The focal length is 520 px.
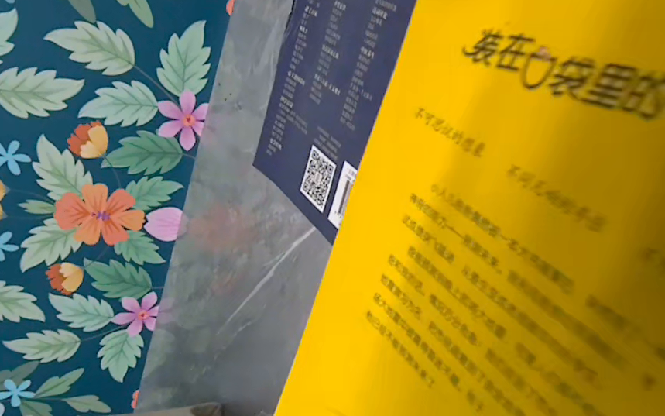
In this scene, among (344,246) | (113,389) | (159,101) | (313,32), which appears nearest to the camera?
(344,246)

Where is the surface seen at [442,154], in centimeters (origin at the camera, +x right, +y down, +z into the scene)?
(3.4, -1.5, 15.2)

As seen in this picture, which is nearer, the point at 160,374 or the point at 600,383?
the point at 600,383

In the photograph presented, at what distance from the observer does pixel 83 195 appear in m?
0.61

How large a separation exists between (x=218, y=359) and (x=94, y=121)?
0.26 meters

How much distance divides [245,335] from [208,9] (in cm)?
31.1

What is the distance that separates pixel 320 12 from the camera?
0.861 feet

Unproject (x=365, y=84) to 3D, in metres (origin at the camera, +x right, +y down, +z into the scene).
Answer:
(0.016, -0.048, 0.224)

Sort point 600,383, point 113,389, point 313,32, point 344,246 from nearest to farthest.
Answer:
1. point 600,383
2. point 344,246
3. point 313,32
4. point 113,389

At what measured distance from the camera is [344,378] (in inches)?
6.96

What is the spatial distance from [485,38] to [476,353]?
0.08m

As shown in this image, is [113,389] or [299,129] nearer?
[299,129]

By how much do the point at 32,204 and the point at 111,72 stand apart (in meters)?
0.15

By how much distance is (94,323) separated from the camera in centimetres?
68.4

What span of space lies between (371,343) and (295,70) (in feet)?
0.52

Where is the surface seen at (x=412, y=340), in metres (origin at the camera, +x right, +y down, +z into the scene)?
(0.026, 0.038, 0.155)

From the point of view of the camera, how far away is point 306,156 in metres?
0.26

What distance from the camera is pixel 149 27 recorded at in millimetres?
555

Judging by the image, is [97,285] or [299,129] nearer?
[299,129]

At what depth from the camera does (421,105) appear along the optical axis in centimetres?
16.1

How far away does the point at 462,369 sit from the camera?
13.9 centimetres

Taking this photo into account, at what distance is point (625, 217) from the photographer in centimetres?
10.8

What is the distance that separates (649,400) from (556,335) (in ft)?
0.08
